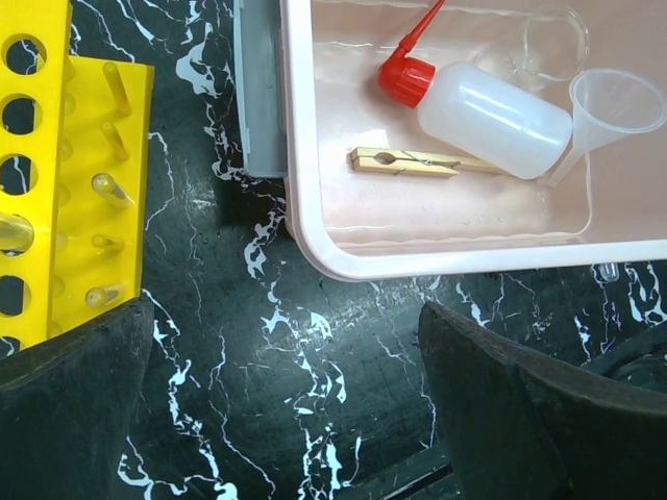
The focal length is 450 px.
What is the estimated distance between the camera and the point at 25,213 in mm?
220

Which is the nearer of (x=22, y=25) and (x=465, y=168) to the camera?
(x=22, y=25)

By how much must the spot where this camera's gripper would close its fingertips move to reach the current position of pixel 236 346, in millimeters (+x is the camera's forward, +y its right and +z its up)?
(192, -59, -55)

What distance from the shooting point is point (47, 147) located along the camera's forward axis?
0.734 ft

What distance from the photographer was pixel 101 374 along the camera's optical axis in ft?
0.341

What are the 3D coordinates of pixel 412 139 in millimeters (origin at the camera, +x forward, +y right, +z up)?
(385, 65, 93)

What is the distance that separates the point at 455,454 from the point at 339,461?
27.3cm

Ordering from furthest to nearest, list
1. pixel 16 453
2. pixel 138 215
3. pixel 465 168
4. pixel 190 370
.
pixel 465 168 > pixel 190 370 > pixel 138 215 > pixel 16 453

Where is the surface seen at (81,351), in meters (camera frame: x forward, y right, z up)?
(0.094, -0.055, -0.022)

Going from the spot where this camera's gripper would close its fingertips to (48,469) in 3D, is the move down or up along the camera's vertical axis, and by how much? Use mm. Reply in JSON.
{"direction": "down", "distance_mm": 23}

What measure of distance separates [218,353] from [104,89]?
0.209m

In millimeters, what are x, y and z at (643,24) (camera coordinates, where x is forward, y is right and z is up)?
(351, 226, 165)

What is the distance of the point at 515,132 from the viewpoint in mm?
356

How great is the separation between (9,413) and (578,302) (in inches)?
18.30

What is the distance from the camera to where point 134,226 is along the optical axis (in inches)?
12.10

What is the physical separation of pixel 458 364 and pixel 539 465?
3.8 centimetres

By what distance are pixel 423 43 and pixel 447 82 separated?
0.210 feet

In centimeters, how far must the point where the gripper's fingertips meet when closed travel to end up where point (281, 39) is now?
14.1

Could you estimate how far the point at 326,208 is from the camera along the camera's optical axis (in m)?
0.361

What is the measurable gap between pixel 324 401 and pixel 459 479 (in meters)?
0.255

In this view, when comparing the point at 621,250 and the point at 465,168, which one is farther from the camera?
the point at 465,168

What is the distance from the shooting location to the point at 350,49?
1.219 feet

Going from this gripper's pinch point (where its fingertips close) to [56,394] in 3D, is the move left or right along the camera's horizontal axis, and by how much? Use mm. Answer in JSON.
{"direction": "left", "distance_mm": 38}

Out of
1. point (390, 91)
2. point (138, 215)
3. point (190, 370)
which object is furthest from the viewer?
point (390, 91)

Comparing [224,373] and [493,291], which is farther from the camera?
[493,291]

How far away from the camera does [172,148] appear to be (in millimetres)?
329

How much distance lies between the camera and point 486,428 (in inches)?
4.01
